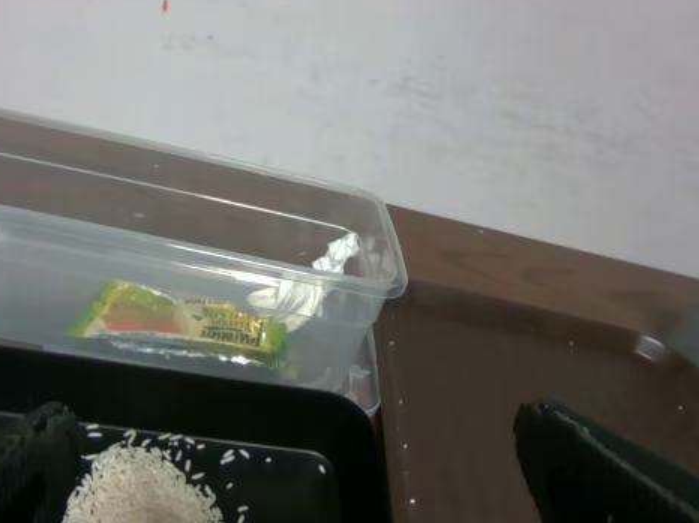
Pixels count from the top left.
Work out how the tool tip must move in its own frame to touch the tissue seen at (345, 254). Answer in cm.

3.9 to the right, 9.1 down, 26.3 forward

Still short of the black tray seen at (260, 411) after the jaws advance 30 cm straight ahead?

No.

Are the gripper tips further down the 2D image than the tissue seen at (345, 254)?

Yes.

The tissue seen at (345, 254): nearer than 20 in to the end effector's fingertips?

Yes.

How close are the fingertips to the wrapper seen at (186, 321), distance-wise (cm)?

20.8

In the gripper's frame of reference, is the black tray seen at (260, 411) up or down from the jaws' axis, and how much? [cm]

12.8 down

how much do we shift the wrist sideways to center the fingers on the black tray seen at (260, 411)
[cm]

1.9 to the left

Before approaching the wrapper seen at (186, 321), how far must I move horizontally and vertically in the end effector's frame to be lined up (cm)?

6.5 to the left, 9.3 down

